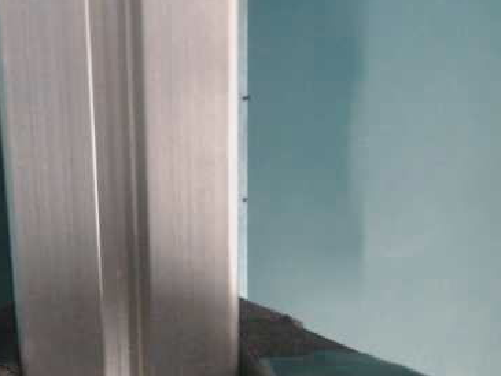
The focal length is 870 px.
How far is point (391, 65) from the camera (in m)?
0.157
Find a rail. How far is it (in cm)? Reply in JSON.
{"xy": [121, 155], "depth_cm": 11.4}
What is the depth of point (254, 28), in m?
0.155
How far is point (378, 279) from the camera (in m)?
0.170
